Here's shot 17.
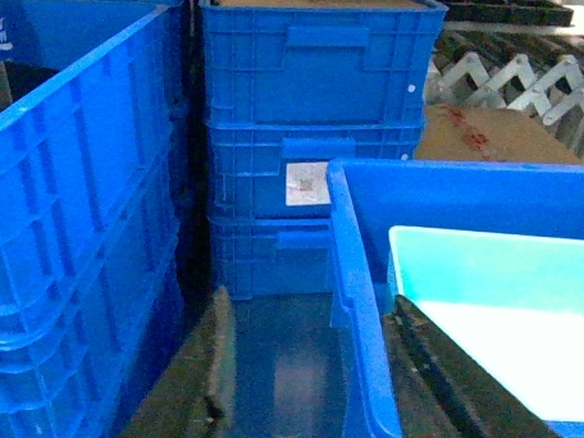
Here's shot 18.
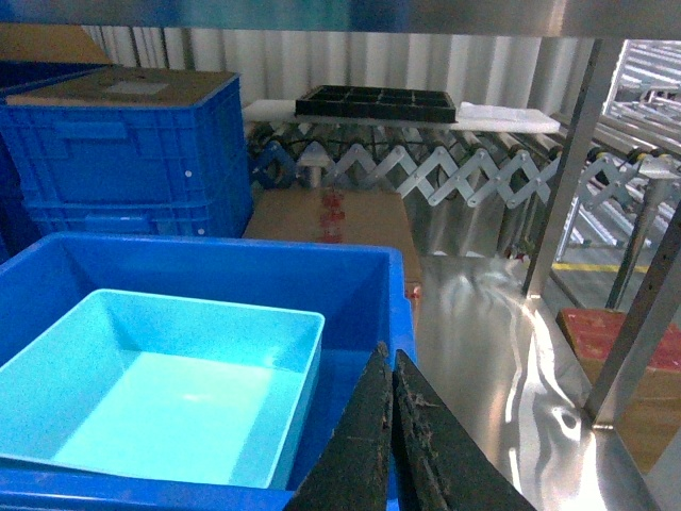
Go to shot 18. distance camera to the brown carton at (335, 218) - 102.1 cm
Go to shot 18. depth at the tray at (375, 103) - 127.6 cm
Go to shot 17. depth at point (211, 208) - 78.6 cm
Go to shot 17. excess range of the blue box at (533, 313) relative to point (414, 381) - 53.6 cm
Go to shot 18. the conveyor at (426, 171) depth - 118.6 cm
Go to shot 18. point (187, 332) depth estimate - 58.0 cm
